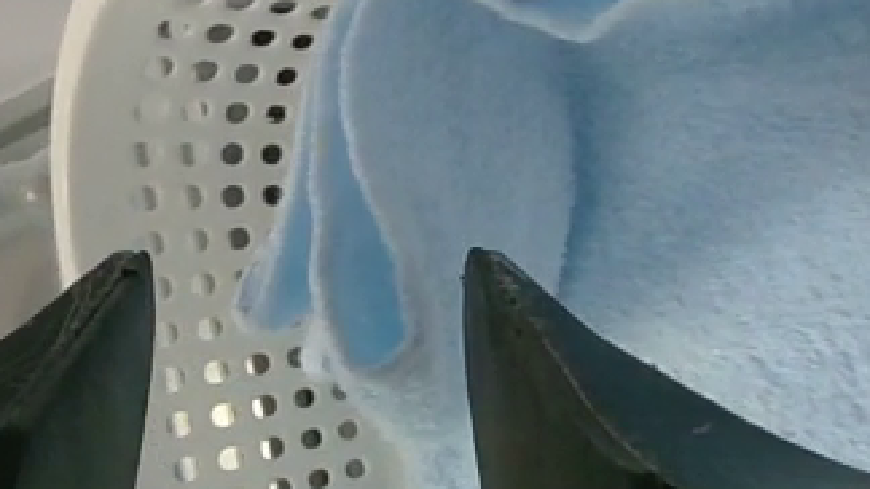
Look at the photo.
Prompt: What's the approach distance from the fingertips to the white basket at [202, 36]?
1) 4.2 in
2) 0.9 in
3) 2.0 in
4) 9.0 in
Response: 1

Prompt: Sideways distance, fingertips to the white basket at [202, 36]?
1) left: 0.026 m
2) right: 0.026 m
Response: 1

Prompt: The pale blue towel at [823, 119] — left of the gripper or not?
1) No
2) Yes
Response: 1

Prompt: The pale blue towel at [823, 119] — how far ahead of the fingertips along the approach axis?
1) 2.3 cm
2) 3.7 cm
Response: 2

